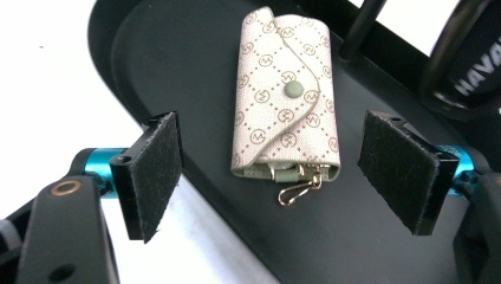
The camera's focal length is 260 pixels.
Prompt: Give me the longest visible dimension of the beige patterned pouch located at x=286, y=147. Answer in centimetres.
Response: 11.9 centimetres end to end.

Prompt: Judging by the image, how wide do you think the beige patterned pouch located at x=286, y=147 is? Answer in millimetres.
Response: Roughly 55 millimetres.

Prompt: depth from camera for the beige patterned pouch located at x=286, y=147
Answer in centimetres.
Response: Maybe 13.6 centimetres.

